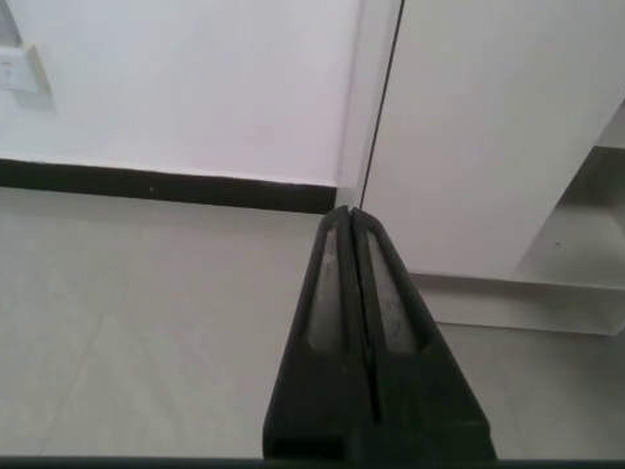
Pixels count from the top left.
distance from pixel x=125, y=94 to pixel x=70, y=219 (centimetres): 28.5
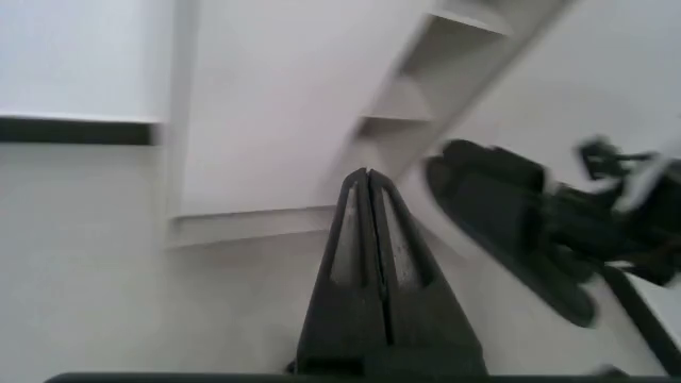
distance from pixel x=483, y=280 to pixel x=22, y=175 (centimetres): 118.9
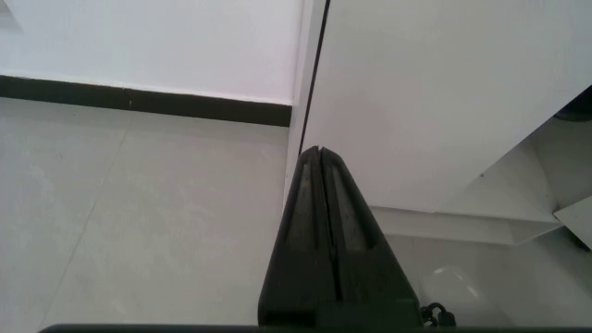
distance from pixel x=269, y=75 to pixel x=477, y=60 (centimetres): 44.9
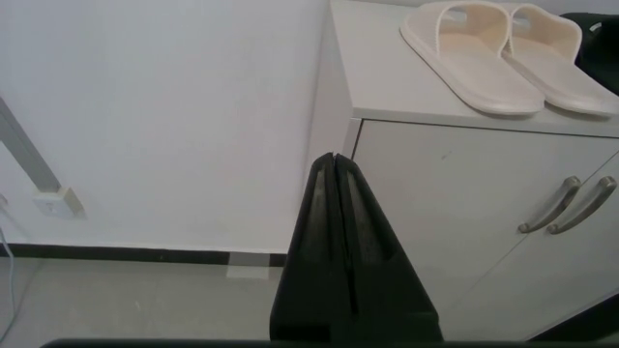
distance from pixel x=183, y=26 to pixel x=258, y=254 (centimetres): 65.3
